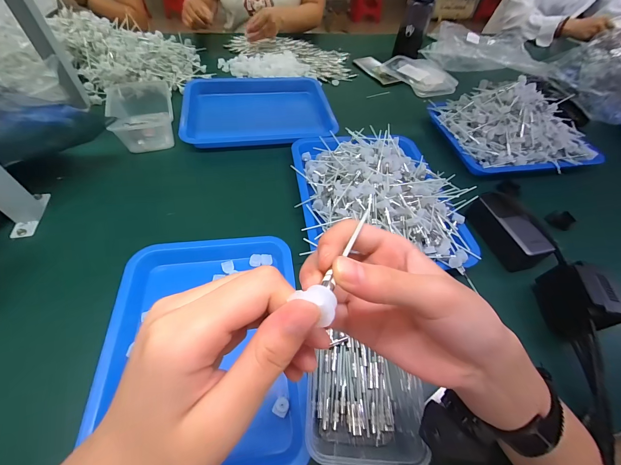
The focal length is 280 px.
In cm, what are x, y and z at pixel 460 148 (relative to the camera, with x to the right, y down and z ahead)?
(31.8, -17.7, 58.5)

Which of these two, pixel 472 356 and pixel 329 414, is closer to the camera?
pixel 472 356

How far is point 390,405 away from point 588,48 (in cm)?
111.1

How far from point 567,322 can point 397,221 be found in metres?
0.260

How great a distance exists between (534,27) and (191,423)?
1.611 metres

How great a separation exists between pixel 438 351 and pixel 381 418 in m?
0.205

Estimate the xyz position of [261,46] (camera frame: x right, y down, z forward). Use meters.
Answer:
(-0.152, -0.584, 0.867)

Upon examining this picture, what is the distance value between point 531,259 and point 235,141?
1.901 ft

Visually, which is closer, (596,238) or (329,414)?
(329,414)

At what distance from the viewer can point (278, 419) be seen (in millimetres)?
304

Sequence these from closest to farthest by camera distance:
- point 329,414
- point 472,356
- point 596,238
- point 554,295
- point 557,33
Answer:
point 472,356, point 329,414, point 554,295, point 596,238, point 557,33

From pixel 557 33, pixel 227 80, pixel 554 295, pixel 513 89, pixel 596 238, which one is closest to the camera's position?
pixel 554 295

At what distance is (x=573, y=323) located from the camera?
0.365m

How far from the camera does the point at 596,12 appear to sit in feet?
3.752

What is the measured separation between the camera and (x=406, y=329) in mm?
160

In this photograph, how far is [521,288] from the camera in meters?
0.440

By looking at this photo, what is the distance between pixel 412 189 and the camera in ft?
1.394

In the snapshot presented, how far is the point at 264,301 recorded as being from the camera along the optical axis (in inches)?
4.36

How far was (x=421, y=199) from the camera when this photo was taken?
431 millimetres

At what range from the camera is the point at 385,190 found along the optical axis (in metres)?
0.419

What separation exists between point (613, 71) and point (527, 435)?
1.048m

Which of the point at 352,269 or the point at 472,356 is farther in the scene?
the point at 472,356

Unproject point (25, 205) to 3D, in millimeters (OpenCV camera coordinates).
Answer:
(-449, -42, 435)
